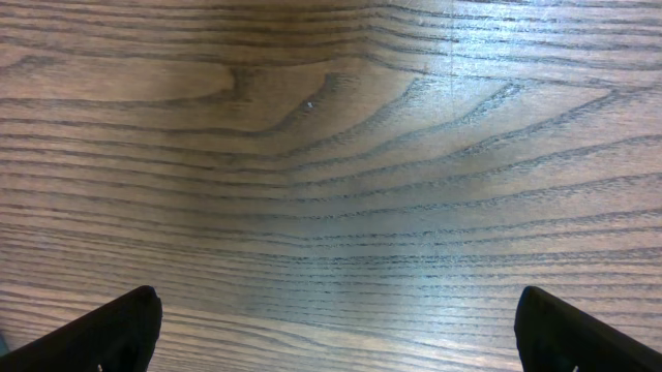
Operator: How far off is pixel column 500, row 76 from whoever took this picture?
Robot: 11 centimetres.
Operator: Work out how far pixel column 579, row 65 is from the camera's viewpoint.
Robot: 11 centimetres.
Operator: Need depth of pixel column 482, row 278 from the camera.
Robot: 15 centimetres.
